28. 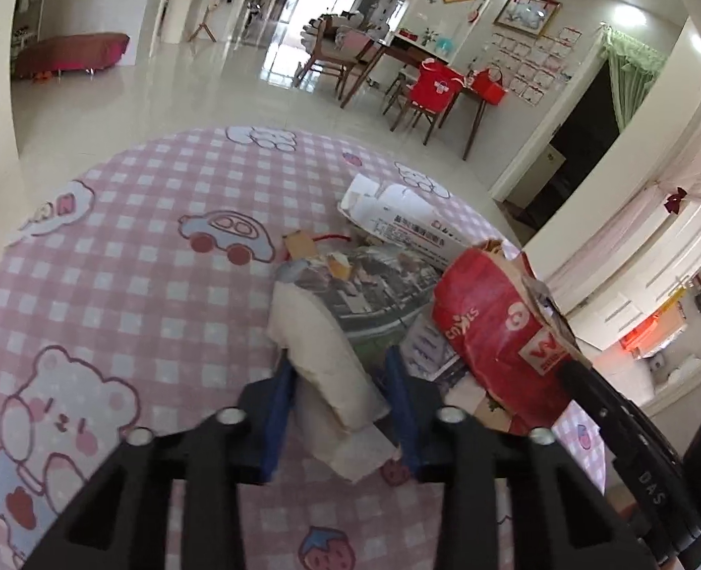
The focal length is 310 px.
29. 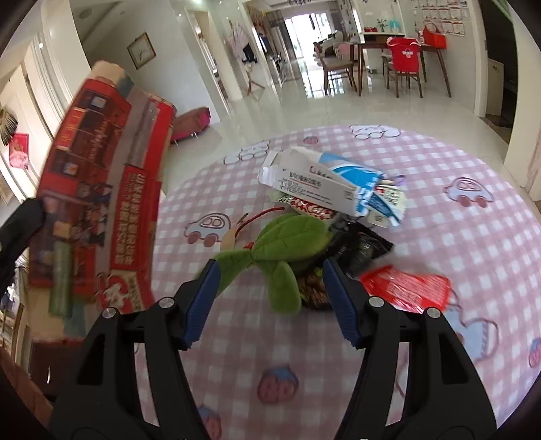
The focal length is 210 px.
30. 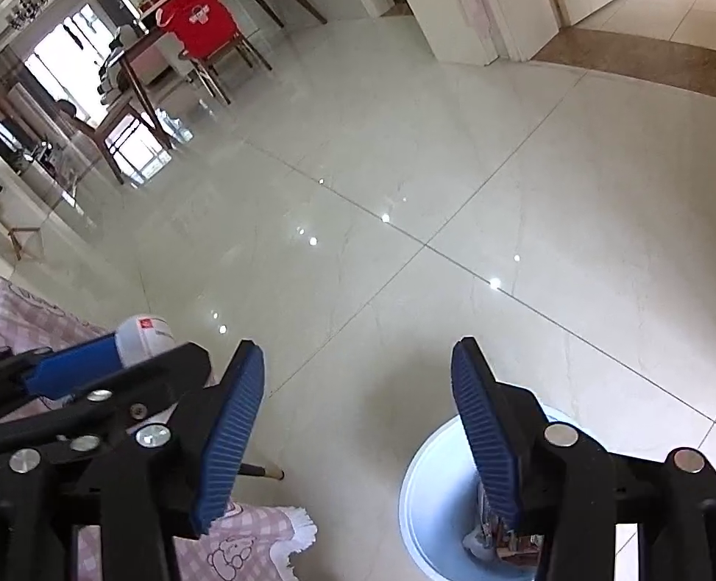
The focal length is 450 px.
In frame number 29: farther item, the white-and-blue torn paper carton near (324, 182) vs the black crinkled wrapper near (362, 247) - the white-and-blue torn paper carton
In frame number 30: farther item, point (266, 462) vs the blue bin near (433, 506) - point (266, 462)
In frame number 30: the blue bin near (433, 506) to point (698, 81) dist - 1.284 m
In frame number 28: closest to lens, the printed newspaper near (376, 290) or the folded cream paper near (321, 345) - the folded cream paper
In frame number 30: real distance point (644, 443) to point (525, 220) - 0.580 m
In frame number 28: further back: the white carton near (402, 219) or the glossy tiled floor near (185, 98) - the glossy tiled floor
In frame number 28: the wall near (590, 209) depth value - 1.311 m
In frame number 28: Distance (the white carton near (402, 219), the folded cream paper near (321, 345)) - 0.129 m
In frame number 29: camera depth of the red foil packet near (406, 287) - 0.112 m
